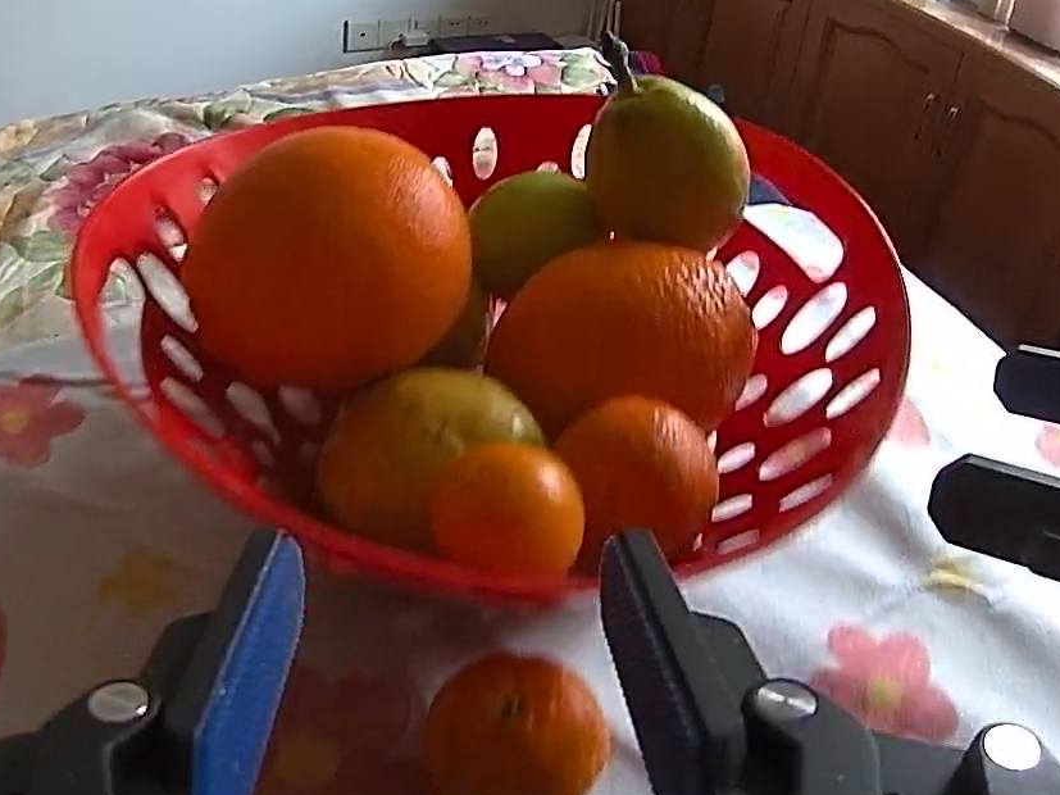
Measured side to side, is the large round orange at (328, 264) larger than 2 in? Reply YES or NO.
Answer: YES
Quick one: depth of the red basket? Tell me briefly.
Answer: Approximately 8.8 in.
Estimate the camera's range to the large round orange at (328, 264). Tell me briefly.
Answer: I'd say 8.0 in.
